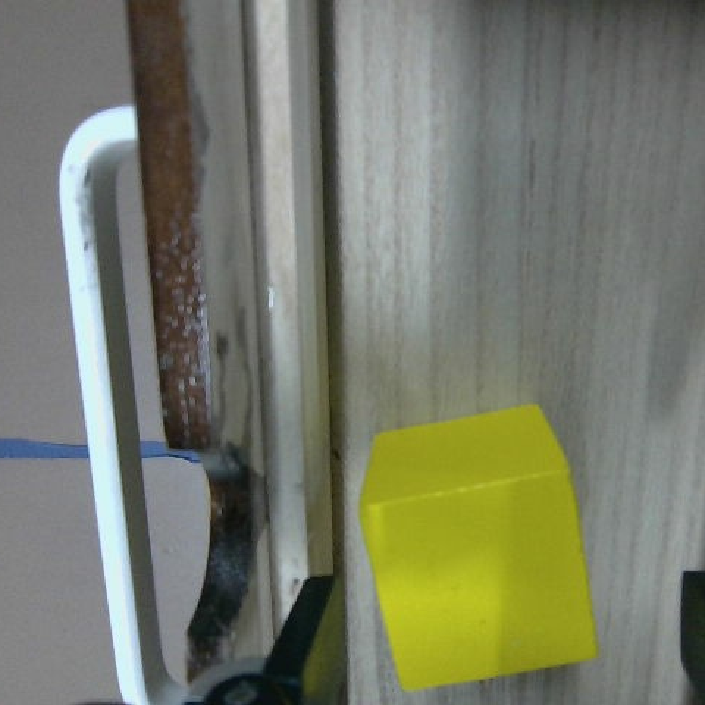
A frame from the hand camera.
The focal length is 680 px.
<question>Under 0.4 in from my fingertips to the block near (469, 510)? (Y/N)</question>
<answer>N</answer>
